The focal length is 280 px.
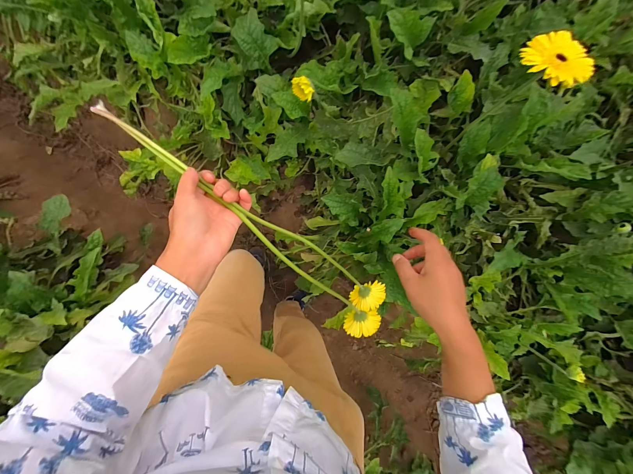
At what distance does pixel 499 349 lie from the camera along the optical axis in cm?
80.1

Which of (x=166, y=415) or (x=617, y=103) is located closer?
(x=166, y=415)

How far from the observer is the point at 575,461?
89.4 centimetres

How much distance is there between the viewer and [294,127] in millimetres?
703

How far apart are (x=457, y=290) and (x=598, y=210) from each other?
59.0 centimetres

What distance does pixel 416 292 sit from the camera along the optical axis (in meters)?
0.346

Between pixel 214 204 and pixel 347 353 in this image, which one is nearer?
pixel 214 204

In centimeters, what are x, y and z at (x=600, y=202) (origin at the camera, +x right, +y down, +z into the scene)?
(65.1, -7.9, 63.3)

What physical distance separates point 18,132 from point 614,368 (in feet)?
7.998

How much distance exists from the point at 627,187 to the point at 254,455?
0.900 metres

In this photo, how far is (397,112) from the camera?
0.582 metres

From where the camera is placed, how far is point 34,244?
0.816 m

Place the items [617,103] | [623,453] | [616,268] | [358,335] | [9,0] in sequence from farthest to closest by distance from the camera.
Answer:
[623,453] → [617,103] → [9,0] → [616,268] → [358,335]

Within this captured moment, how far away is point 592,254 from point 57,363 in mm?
914

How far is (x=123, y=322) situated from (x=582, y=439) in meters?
1.364

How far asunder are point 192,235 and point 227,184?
0.310 ft

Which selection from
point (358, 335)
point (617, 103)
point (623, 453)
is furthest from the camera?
point (623, 453)

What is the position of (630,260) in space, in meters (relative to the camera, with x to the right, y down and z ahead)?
(0.671, 0.050, 0.588)

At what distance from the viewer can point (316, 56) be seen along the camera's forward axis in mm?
791

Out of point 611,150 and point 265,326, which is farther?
point 265,326

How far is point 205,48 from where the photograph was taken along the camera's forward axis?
0.675m

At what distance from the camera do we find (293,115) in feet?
2.208

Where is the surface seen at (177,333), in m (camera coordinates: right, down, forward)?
(-0.151, 0.104, 0.299)
